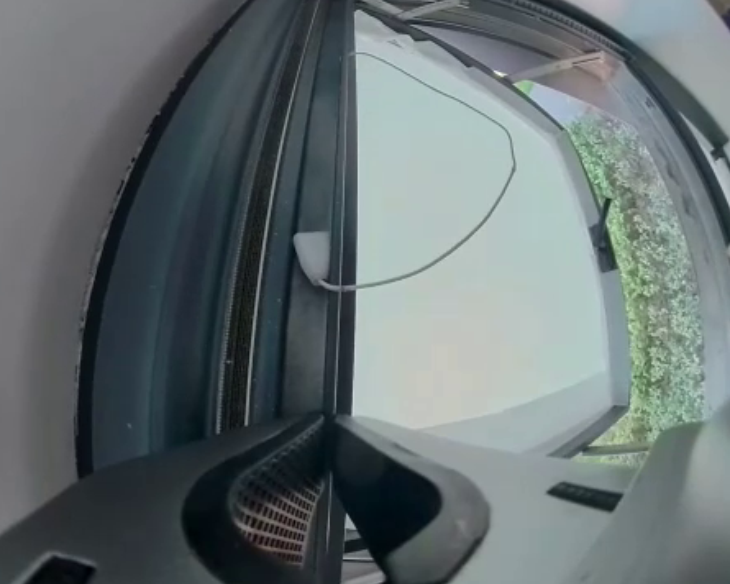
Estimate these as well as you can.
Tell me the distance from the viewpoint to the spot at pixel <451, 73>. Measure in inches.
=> 17.7 inches or so.
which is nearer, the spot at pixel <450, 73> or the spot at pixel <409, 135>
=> The spot at pixel <409, 135> is the nearer one.
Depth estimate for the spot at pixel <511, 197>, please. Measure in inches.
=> About 15.6 inches.
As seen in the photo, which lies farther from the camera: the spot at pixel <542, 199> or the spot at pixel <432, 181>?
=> The spot at pixel <542, 199>, by depth.
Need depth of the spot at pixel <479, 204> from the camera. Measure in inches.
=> Looks like 13.7 inches.
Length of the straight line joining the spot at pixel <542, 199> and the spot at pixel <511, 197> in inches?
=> Roughly 5.0 inches.
